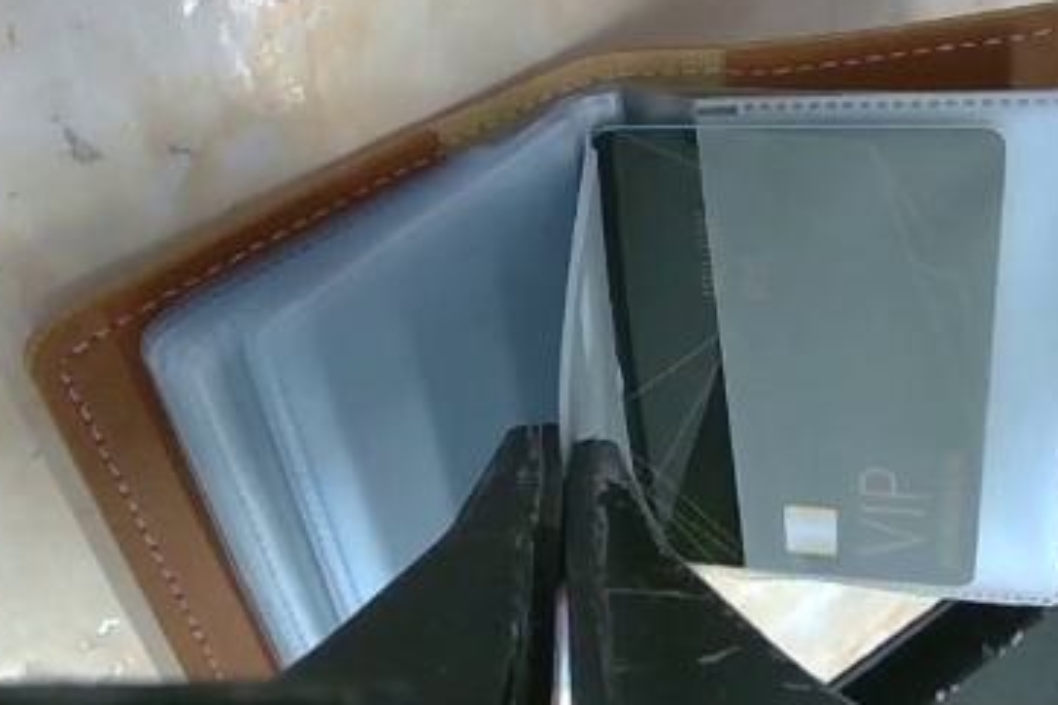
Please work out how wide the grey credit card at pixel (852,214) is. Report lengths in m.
0.038 metres
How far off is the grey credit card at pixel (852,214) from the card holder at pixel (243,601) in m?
0.095 metres
